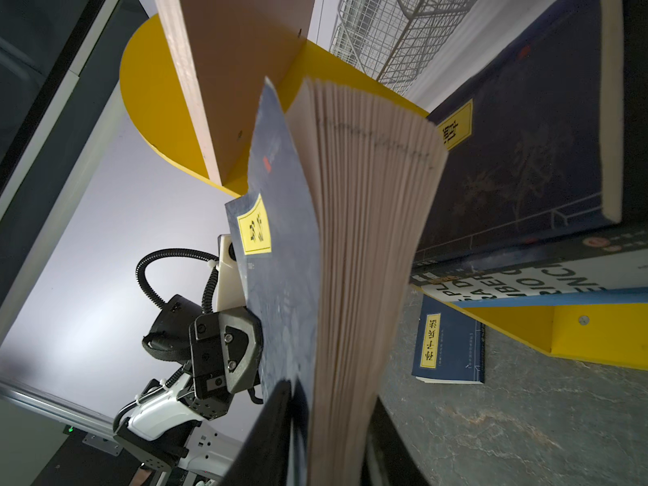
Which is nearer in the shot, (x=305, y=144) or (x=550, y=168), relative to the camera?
(x=305, y=144)

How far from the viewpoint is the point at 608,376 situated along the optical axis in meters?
0.261

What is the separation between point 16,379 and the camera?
0.778 m

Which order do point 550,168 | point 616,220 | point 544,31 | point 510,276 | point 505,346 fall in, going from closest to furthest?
point 616,220, point 550,168, point 544,31, point 510,276, point 505,346

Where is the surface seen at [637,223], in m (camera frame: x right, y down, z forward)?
(0.116, -0.007, 0.100)

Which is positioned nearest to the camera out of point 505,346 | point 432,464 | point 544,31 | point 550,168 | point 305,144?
point 305,144

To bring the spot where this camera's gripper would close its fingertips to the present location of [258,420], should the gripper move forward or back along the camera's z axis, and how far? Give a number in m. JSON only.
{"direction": "back", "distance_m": 0.020}

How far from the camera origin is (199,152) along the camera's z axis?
10.02 inches

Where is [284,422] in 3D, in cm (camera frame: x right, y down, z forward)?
(-1.1, 4.7, 7.8)

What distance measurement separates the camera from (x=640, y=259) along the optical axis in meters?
0.121

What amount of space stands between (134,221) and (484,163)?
3.084ft

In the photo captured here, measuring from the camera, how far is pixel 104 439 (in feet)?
2.843

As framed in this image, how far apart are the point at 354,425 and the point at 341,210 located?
0.048 meters

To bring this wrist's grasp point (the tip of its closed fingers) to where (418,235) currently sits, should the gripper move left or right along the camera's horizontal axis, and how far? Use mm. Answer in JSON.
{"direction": "right", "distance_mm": 25}

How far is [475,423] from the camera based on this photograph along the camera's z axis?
37.0cm

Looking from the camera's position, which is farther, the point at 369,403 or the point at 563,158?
the point at 563,158

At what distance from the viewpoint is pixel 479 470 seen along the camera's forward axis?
0.341m

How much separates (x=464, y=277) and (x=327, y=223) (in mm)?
182

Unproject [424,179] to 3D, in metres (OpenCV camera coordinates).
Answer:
(0.025, -0.015, 0.068)

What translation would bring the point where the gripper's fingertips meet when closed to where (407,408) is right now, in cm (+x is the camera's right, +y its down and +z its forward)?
(15.6, 23.8, 41.8)

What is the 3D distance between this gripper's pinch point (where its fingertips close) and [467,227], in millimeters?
129

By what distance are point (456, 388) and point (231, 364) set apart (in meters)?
0.356

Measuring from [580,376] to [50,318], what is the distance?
3.825 feet

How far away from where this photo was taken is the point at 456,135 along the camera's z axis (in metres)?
0.199

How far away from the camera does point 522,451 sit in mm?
305

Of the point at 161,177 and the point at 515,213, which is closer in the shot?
the point at 515,213

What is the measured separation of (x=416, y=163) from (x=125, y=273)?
978mm
